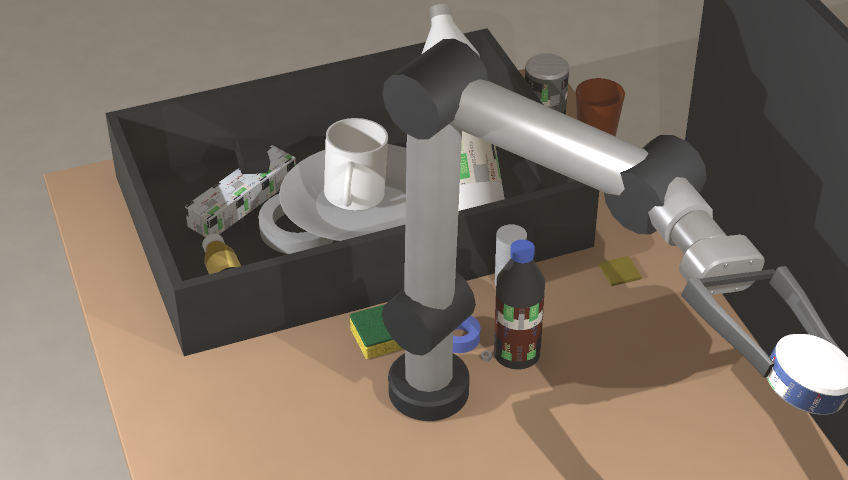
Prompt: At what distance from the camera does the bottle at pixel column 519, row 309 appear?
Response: 6.6 ft

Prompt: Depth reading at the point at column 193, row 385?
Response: 6.8 ft

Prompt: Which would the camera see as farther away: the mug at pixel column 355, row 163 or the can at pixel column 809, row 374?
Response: The mug

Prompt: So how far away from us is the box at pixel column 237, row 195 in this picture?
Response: 7.5 ft

